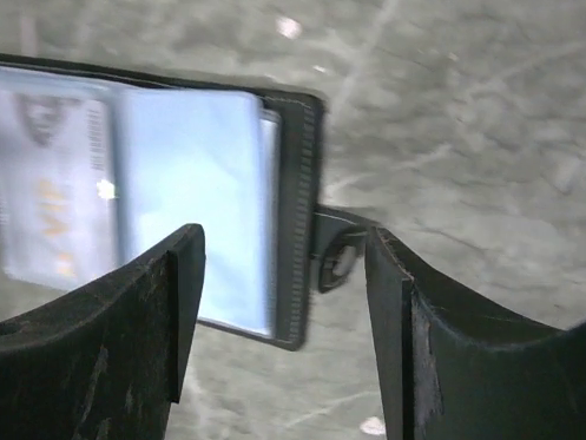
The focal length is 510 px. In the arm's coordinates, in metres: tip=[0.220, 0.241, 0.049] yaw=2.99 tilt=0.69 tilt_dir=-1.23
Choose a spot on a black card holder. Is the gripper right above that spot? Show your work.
Black card holder: pixel (321, 232)
Spot straight below the gripper: (329, 200)
Offset right in the image ≈ -0.003 m
Offset up in the image ≈ -0.012 m
Image right, in the arm's axes = (cos(yaw), sin(yaw)) = (cos(2.99), sin(2.99)) = (-0.989, 0.151)
Image up, in the arm's axes = (-sin(yaw), cos(yaw)) = (-0.151, -0.989)
Move = offset right × image right + offset up × image up = -0.003 × (-0.989, 0.151) + (-0.012) × (-0.151, -0.989) = (0.005, 0.011) m
Goal = tip + move = (0.220, 0.241) + (0.005, 0.011) = (0.225, 0.252) m
Distance to move = √(0.005² + 0.011²) = 0.012 m
Lined up (within 0.02 m)? 0.012 < 0.02, so yes
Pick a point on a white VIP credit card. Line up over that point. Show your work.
White VIP credit card: pixel (50, 161)
Spot straight below the gripper: (329, 200)
Offset right in the image ≈ -0.118 m
Offset up in the image ≈ 0.008 m
Image right, in the arm's axes = (cos(yaw), sin(yaw)) = (cos(2.99), sin(2.99)) = (-0.989, 0.151)
Image up, in the arm's axes = (-sin(yaw), cos(yaw)) = (-0.151, -0.989)
Move = offset right × image right + offset up × image up = -0.118 × (-0.989, 0.151) + 0.008 × (-0.151, -0.989) = (0.115, -0.026) m
Goal = tip + move = (0.220, 0.241) + (0.115, -0.026) = (0.335, 0.215) m
Distance to move = √(0.115² + (-0.026)²) = 0.118 m
Lined up before the move (within 0.02 m)? 0.118 ≥ 0.02, so no
